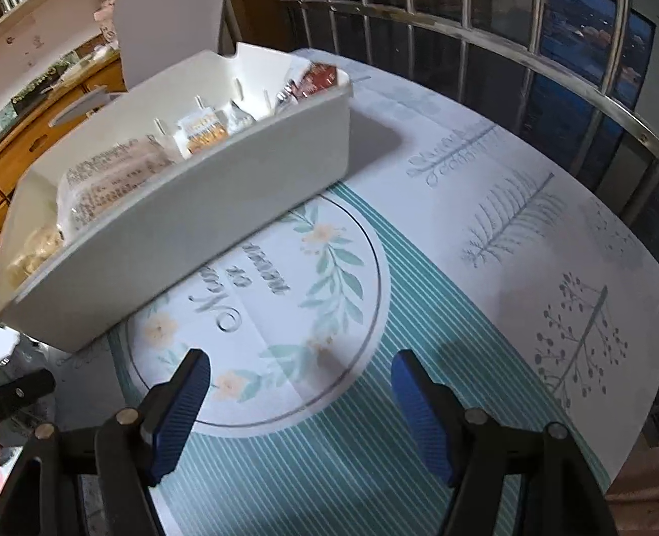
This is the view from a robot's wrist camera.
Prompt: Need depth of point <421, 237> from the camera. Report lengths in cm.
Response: 21.5 cm

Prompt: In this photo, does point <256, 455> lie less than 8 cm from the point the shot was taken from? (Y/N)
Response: N

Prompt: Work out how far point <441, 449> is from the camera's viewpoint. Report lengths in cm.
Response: 7.1 cm

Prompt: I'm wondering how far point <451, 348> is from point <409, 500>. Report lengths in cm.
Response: 9.1 cm

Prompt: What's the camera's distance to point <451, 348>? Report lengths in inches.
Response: 6.7 in

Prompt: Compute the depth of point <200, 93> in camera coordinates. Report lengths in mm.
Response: 326 mm

